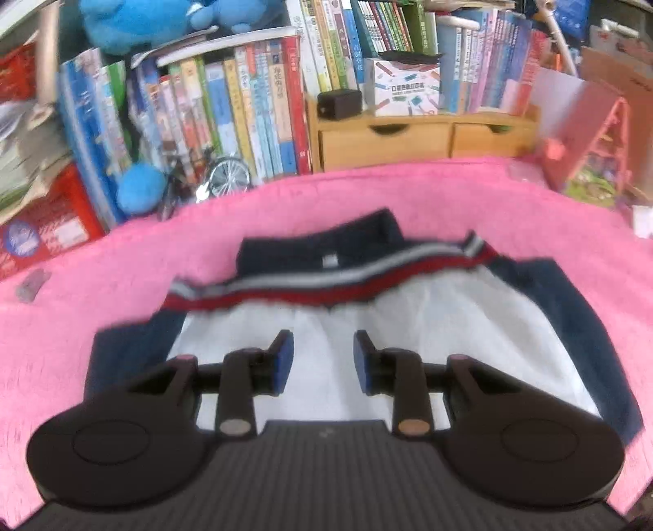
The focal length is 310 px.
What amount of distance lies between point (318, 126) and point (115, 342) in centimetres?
38.7

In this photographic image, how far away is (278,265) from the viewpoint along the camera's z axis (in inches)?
11.21

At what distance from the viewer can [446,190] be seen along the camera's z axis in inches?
17.02

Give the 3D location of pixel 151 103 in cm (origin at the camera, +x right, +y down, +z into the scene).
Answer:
(-24.8, -22.9, 33.9)

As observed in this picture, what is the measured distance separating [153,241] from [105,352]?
195 mm

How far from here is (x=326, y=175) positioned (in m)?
0.454

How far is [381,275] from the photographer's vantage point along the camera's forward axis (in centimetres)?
27.0

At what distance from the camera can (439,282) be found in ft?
0.788

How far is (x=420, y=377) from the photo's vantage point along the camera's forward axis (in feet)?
0.267

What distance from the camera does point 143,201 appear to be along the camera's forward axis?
1.221ft

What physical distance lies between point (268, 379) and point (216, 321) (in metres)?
0.139

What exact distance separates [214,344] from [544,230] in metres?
0.443

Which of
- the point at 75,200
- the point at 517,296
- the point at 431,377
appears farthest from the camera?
the point at 75,200

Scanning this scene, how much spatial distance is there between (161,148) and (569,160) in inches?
26.75

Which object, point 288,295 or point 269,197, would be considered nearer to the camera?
point 288,295

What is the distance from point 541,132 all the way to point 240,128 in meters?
0.581

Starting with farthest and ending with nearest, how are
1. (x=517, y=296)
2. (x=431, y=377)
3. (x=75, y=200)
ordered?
(x=75, y=200) > (x=517, y=296) > (x=431, y=377)

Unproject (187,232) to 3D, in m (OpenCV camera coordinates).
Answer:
(-0.190, -0.045, 0.390)

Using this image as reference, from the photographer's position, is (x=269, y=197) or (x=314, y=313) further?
(x=269, y=197)

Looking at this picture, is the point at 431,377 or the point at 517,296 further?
the point at 517,296

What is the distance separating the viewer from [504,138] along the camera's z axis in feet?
1.598

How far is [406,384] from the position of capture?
3.09 inches

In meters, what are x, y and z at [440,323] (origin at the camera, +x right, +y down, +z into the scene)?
(0.087, 0.044, 0.219)
